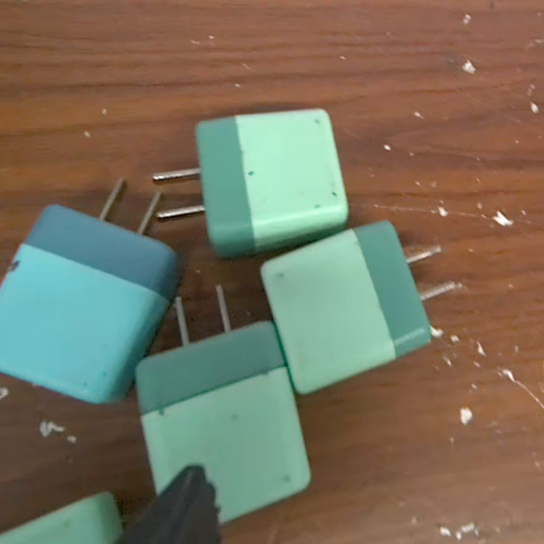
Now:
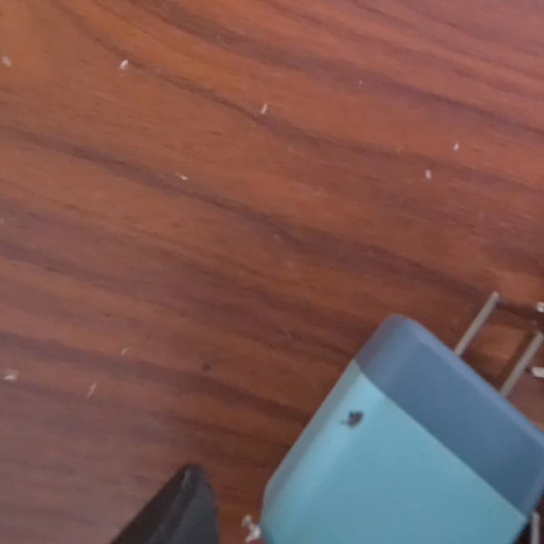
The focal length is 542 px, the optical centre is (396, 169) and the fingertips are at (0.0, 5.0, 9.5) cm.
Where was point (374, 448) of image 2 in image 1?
[32, 279]
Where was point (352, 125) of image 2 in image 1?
[23, 120]
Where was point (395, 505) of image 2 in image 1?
[53, 306]
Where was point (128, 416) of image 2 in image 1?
out of view
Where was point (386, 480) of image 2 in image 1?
[44, 294]
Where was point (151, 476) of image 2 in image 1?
out of view
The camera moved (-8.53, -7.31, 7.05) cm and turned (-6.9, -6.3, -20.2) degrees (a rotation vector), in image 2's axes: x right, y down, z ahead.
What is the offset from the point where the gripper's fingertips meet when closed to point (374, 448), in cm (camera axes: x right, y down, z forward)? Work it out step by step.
Same point in image 1: (32, 279)
Lens distortion: small
With the camera's turn undone = (32, 279) rotated by (6.9, 6.3, 20.2) degrees = (110, 96)
Disparity in y = 96 - 448 = -352 px
Pixels from centre = 96 - 169 = -73 px
Depth = (focal length × move down - pixels from centre × move ahead) / disparity = (542 × (-7.31) - (-73) × 7.05) / (-352) = (-3962.02 - (-514.65)) / (-352) = -3447.37 / (-352) = 9.8 cm
Right of the camera ≈ -0.4 cm
Down from the camera ≈ 4.7 cm
From the fingertips = (right, down, depth) - fingertips = (-0.4, 4.7, 9.8) - (0.0, 5.0, 9.5) = (-0.4, -0.3, 0.3) cm
Would the fingertips close on that exact spot? yes
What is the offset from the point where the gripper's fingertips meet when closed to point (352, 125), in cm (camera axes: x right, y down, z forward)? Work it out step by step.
Same point in image 1: (23, 120)
Lens distortion: small
With the camera's turn undone = (23, 120) rotated by (6.9, 6.3, 20.2) degrees = (143, -53)
Disparity in x = 143 - 352 = -209 px
Pixels from centre = 143 - 396 = -253 px
Depth = (focal length × move right - pixels from centre × move ahead) / disparity = (542 × (-8.53) - (-253) × 7.05) / (-209) = (-4623.26 - (-1783.65)) / (-209) = -2839.61 / (-209) = 13.6 cm
Right of the camera = (x - centre x) × depth / focal length = (352 - 396) × 13.6 / 542 = -1.1 cm
Down from the camera = (y - centre y) × depth / focal length = (125 - 169) × 13.6 / 542 = -1.1 cm
From the fingertips = (right, down, depth) - fingertips = (-1.1, -1.1, 13.6) - (0.0, 5.0, 9.5) = (-1.1, -6.1, 4.1) cm
Would the fingertips close on that exact spot? no
